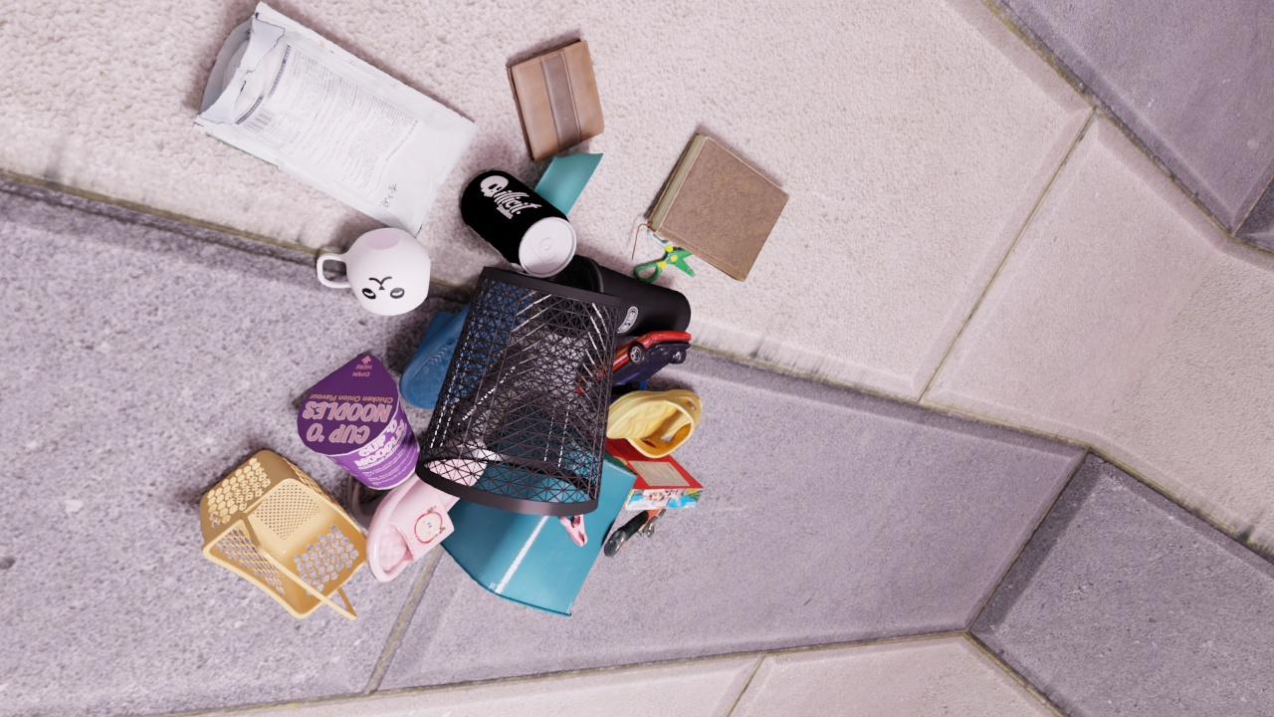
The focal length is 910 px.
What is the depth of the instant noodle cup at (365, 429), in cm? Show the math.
Endpoints: (325, 377), (398, 485)
Physical span ≈ 15.6 cm
Apparent span = √((398 − 325)² + (485 − 377)²) = 130 px
Depth = focal length × physical span / apparent span = 910 × 15.6 / 130 = 109.2 cm
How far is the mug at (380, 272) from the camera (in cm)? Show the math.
Endpoints: (315, 271), (430, 271)
Physical span ≈ 12.6 cm
Apparent span = 430 − 315 = 115 px
Depth = focal length × physical span / apparent span = 910 × 12.6 / 115 = 99.7 cm
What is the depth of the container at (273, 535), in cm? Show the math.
Endpoints: (200, 507), (356, 612)
Physical span ≈ 21.9 cm
Apparent span = √((356 − 200)² + (612 − 507)²) = 188 px
Depth = focal length × physical span / apparent span = 910 × 21.9 / 188 = 106.0 cm
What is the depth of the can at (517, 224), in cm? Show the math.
Endpoints: (468, 183), (567, 264)
Physical span ≈ 14.5 cm
Apparent span = √((567 − 468)² + (264 − 183)²) = 128 px
Depth = focal length × physical span / apparent span = 910 × 14.5 / 128 = 103.1 cm
